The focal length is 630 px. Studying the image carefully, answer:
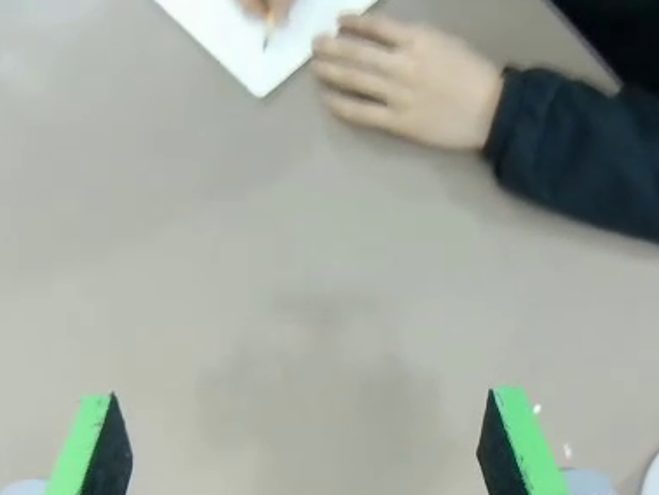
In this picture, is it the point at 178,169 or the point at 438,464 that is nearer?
the point at 438,464

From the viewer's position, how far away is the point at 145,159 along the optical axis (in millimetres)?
460

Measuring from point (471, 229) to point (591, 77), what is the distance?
0.17 m

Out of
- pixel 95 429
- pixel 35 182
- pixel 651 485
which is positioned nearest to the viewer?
pixel 95 429

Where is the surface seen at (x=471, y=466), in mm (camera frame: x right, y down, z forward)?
(99, 154, 420)

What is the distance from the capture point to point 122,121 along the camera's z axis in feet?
1.53

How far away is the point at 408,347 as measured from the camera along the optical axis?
43.5cm

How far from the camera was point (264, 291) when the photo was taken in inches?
17.44

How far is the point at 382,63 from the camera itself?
42.8cm

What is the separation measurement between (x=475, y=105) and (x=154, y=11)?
0.27 metres

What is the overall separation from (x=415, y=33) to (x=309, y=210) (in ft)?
0.48

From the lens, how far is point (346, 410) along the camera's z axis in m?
0.43

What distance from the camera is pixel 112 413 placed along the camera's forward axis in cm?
12.7

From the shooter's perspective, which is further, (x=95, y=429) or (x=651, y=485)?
(x=651, y=485)

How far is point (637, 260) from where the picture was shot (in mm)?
445

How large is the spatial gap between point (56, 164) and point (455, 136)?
0.992 ft

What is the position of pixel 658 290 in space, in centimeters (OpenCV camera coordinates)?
(25.1, 3.2, 44.1)

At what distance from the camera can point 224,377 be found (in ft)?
1.42

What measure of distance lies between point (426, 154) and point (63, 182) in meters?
0.28

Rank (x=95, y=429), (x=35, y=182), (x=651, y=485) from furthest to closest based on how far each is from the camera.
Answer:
(x=35, y=182), (x=651, y=485), (x=95, y=429)

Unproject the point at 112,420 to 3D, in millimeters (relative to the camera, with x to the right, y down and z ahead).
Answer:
(-46, 36, 125)

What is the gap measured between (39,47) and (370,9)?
27.8 cm
